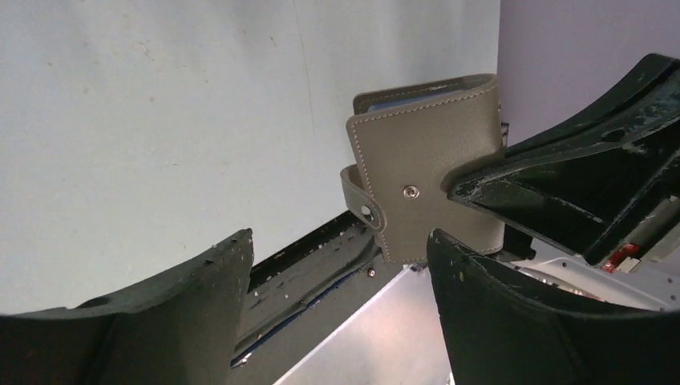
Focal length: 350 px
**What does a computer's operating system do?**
It manages the computer's hardware and lets other programs run on it.

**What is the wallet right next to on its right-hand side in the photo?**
The wallet is right next to a black, pointed gripper finger.

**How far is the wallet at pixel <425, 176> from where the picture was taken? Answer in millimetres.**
188 mm

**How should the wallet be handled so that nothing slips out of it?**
Hold it gently, keeping both covers closed.

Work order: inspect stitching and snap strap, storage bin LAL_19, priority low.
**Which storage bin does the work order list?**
LAL_19

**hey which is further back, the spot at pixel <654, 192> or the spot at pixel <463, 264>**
the spot at pixel <654, 192>

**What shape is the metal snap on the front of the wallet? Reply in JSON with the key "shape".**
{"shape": "round"}

